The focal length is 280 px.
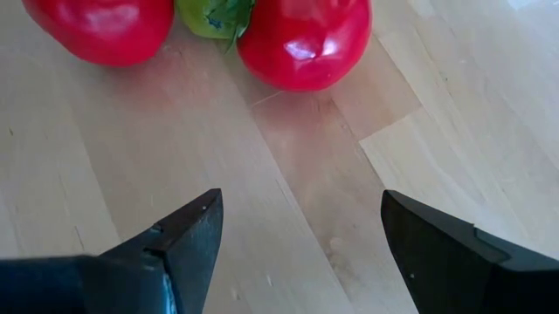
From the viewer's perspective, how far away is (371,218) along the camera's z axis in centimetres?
15.4

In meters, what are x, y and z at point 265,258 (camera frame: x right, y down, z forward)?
(-0.007, 0.052, 0.148)

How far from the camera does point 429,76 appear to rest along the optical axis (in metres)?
0.176

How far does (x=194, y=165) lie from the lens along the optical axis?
0.524ft

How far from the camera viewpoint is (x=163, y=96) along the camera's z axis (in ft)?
0.556

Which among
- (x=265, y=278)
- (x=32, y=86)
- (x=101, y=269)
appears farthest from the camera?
(x=32, y=86)

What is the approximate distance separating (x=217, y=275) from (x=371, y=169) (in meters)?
0.100

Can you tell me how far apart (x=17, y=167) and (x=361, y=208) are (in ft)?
0.628

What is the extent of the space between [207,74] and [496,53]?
0.183 meters

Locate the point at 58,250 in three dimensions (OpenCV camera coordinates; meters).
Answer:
(-0.115, 0.049, 0.148)

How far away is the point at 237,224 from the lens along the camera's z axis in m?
0.152

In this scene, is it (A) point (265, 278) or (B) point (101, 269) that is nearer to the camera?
(B) point (101, 269)

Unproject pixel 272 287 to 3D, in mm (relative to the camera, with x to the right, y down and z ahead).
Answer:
(-3, 66, 145)

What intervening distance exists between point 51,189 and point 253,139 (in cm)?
11.4

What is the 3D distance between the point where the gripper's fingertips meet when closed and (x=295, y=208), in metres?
0.046

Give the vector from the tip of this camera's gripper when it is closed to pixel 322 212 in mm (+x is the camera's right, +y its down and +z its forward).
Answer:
(13, 11, 45)

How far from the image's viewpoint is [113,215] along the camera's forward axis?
15.2cm

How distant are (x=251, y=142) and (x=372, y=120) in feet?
0.237

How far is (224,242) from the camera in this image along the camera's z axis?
0.492 feet

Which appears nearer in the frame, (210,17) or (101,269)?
(101,269)

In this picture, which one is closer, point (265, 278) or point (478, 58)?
point (265, 278)

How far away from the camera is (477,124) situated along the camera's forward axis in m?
0.169

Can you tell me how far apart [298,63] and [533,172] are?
0.150m

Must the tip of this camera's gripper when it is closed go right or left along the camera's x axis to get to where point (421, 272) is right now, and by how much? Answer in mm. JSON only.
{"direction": "right", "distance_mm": 32}

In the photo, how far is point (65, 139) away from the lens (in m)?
0.162

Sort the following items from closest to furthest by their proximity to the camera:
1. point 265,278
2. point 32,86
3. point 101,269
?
point 101,269 < point 265,278 < point 32,86

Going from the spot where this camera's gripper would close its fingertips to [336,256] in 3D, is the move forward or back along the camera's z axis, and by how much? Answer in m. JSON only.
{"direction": "forward", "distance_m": 0.040}
